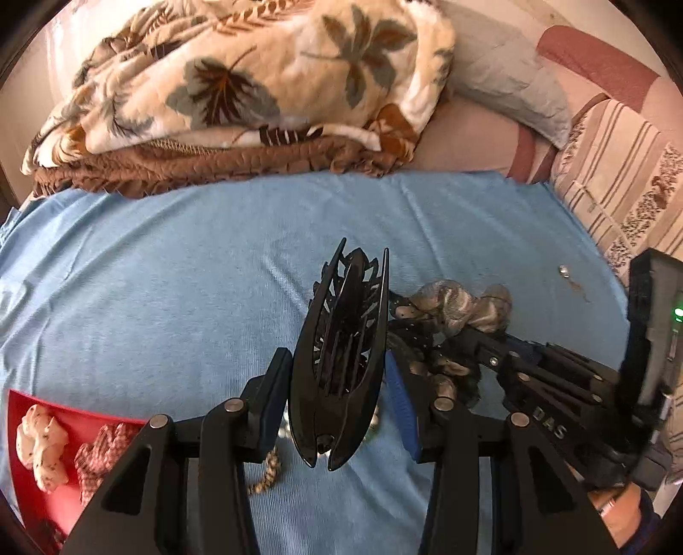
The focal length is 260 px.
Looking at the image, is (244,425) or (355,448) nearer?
(244,425)

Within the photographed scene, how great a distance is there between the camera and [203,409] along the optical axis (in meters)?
0.17

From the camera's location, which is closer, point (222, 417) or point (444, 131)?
point (222, 417)

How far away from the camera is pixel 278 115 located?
0.894ft

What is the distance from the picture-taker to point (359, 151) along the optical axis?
35.5 cm

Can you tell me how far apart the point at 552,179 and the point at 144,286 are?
2.610ft

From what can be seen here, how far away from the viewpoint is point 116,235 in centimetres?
25.1

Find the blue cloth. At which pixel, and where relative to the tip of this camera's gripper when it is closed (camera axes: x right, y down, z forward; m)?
[171,278], offset (-0.174, -0.043, 0.102)

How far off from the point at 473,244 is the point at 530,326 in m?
0.13

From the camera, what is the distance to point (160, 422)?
0.203ft

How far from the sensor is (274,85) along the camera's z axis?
0.775 feet

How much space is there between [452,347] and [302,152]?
0.32 metres

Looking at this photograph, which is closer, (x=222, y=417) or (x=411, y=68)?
(x=222, y=417)

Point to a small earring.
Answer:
(566, 272)

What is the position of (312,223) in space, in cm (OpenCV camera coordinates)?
(-3.2, -7.3, 29.7)

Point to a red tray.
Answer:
[86,416]

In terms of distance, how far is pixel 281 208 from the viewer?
30.7cm

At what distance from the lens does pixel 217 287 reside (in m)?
0.23

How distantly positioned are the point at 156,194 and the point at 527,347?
0.47 meters

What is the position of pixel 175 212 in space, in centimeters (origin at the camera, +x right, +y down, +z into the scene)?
(-21.7, -9.7, 28.7)
